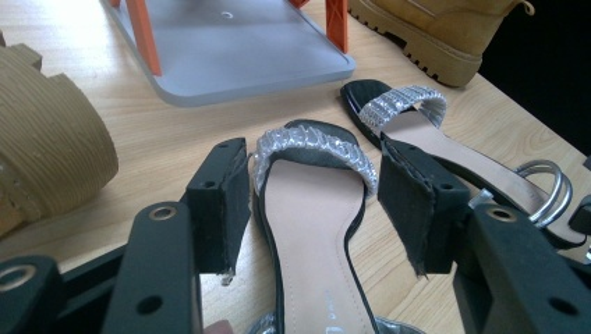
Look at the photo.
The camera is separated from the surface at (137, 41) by 25.8 cm.
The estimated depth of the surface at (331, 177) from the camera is 23.9 cm.
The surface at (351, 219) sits 21.8 cm from the camera.
